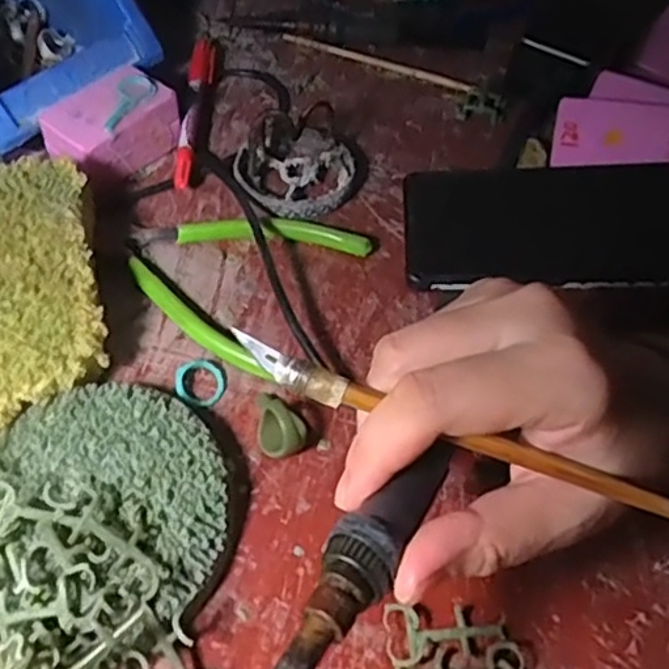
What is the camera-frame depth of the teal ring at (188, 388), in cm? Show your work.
Opposite edges: (173, 383), (227, 383)
Real size parallel to the image plane: about 2.4 cm
Size in the image = 227 - 173 = 54 px
Focal length: about 730 px
Depth = focal length * real size / size in the image = 730 * 2.4 / 54 = 32.4 cm
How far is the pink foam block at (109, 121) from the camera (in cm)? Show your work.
Opposite edges: (39, 121), (180, 121)
Real size parallel to the image plane: about 8.2 cm
Size in the image = 180 - 39 = 141 px
Depth = focal length * real size / size in the image = 730 * 8.2 / 141 = 42.5 cm
